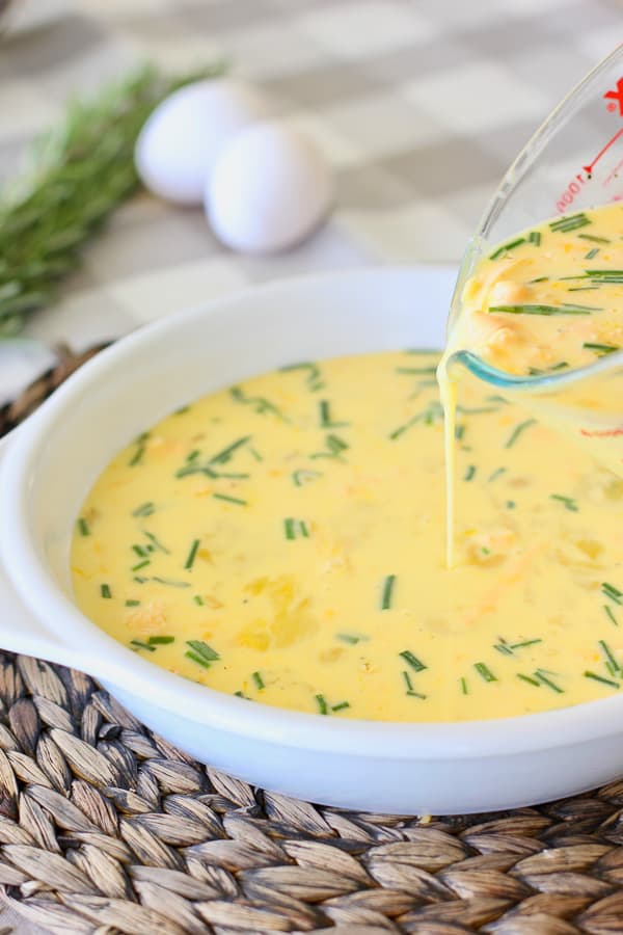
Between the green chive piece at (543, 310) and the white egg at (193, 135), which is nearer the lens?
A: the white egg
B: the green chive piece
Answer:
B
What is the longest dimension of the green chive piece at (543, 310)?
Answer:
3.0 cm
